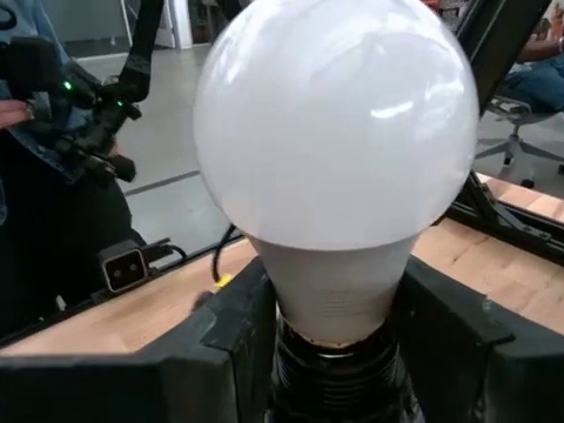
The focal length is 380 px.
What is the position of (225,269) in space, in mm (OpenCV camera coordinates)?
(-71, 73, 479)

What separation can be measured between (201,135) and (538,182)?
246.6 centimetres

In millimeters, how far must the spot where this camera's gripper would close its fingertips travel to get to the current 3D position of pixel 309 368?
26

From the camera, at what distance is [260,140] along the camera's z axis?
0.199 ft

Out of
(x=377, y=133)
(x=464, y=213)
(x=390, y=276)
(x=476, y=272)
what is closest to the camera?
(x=377, y=133)

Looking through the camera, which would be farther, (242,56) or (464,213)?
(464,213)

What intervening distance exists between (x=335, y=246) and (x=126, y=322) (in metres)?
0.404

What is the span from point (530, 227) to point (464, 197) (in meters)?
0.092

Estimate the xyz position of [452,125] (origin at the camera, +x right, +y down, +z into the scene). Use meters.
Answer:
(0.028, -0.014, 0.060)

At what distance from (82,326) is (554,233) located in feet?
1.958

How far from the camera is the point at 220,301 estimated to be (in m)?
0.074

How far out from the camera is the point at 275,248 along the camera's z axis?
0.068m

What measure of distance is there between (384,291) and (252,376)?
1.28 inches

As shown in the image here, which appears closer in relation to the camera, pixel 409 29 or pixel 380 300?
pixel 409 29

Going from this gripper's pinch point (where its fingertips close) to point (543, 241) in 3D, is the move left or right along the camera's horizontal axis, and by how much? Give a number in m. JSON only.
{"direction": "right", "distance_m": 0.323}

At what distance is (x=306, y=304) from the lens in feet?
0.266

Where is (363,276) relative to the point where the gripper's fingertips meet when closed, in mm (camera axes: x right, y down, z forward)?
(1, -6, -37)

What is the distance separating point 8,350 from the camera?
39.0 cm

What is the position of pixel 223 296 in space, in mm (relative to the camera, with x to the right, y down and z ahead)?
(-12, 17, 77)

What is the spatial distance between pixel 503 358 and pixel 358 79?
47mm

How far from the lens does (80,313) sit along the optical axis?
42.4 cm

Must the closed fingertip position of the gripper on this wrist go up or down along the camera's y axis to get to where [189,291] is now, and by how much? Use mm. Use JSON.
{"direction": "down", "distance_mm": 75}

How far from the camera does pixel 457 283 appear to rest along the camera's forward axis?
0.082 meters

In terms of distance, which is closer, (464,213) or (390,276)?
(390,276)

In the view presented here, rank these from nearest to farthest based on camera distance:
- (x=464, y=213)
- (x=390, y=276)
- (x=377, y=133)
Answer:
(x=377, y=133), (x=390, y=276), (x=464, y=213)

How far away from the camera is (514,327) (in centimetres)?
6.3

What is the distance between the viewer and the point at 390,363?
0.098m
